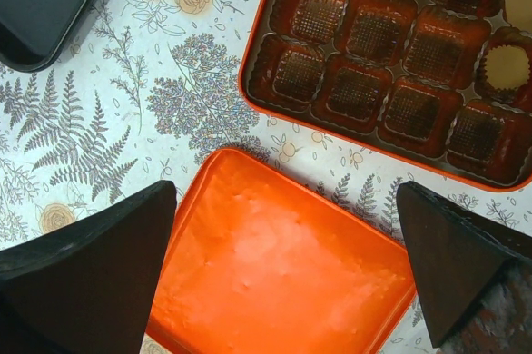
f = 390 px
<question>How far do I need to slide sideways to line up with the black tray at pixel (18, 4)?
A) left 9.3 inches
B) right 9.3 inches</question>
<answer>A) left 9.3 inches</answer>
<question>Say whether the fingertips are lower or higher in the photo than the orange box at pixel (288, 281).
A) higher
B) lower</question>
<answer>A) higher</answer>
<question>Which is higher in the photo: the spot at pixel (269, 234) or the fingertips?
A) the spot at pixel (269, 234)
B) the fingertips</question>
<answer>B) the fingertips</answer>
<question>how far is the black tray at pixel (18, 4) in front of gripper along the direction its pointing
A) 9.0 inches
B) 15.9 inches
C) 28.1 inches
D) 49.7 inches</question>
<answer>A) 9.0 inches</answer>
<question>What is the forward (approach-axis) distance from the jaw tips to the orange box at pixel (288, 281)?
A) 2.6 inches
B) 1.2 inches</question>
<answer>B) 1.2 inches</answer>
